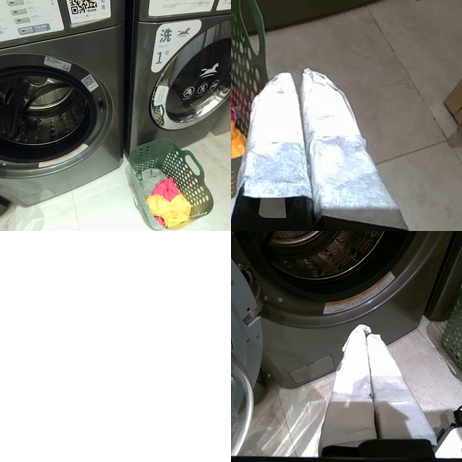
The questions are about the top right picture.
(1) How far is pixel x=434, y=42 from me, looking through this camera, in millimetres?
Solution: 1087
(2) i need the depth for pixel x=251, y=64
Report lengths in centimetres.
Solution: 63.1
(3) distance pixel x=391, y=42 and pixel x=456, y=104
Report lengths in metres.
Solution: 0.218
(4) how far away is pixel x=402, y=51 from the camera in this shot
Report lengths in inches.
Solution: 41.5
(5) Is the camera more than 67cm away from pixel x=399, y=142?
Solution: Yes.
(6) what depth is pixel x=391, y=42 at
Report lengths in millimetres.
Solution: 1059
